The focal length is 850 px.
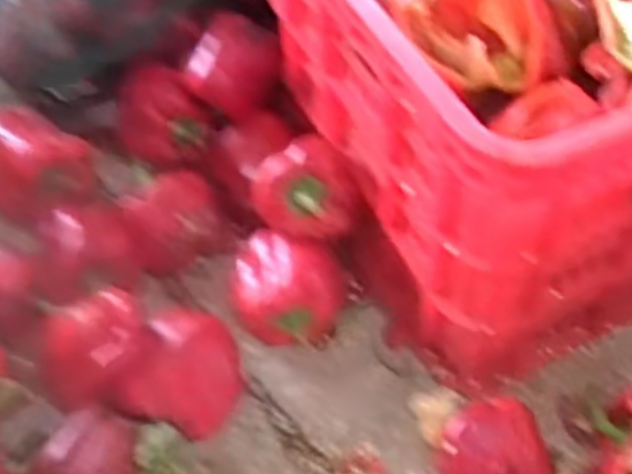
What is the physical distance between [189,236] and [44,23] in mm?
220

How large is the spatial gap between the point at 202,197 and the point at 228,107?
0.264 ft

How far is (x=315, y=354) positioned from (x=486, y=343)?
0.492 ft

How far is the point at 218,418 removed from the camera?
0.638 metres

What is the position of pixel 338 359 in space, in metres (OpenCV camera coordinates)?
(0.021, 0.095, 0.684)

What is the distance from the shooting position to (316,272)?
2.188 feet

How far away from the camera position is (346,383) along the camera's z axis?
670mm

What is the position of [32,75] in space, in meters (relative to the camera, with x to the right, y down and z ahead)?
(-0.235, -0.139, 0.773)

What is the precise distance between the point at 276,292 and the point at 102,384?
13.6cm

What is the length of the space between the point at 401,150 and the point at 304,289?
0.158 meters

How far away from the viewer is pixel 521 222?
50.3cm

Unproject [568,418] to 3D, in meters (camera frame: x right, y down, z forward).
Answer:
(0.201, 0.144, 0.662)

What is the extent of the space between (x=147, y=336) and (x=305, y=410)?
0.129 m

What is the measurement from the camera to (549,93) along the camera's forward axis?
0.543 metres

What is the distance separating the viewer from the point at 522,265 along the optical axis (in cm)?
54.4

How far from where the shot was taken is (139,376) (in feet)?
2.076

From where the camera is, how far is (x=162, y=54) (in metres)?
0.806

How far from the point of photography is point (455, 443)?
583mm
